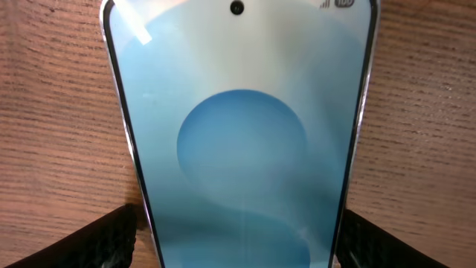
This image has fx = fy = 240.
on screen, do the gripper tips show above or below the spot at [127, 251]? above
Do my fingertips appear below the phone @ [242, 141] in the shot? yes
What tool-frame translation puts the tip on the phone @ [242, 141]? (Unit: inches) right 0.1; up 1.4; back 0.1
